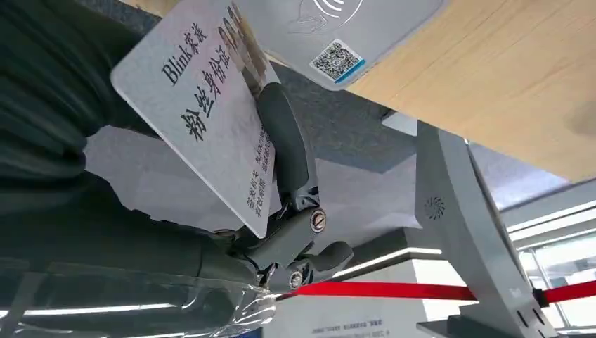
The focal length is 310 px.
<question>Determine whether the spot at pixel column 377, row 222 or the spot at pixel column 412, row 76 is closer to the camera. Reply in plain English.</question>
<answer>Closer: the spot at pixel column 412, row 76</answer>
<question>I need to know: is the spot at pixel column 572, row 29 over 0.1 meters from the camera? (Y/N)</question>
<answer>Y</answer>
<question>i need the depth for the spot at pixel column 526, row 189
Reply in plain English.</question>
<answer>Its depth is about 2.41 meters.</answer>
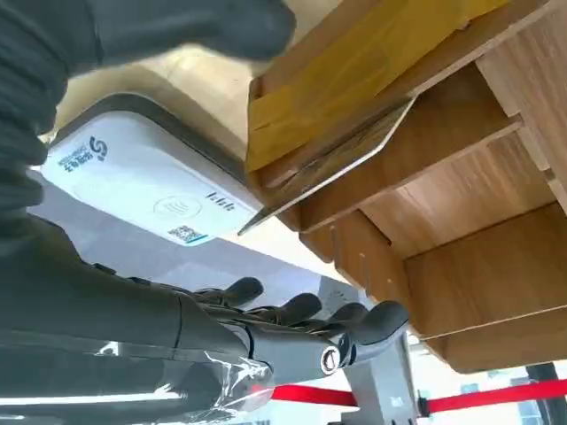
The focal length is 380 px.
<question>Determine whether the spot at pixel column 392, row 38 or the spot at pixel column 417, row 260 is closer to the camera. Reply in plain English.</question>
<answer>Closer: the spot at pixel column 392, row 38</answer>
<question>I need to know: is the spot at pixel column 129, row 165 over 0.1 meters from the camera? (Y/N)</question>
<answer>Y</answer>
<question>i need the depth for the spot at pixel column 477, row 190
Reply in plain English.</question>
<answer>Its depth is about 0.19 meters.</answer>
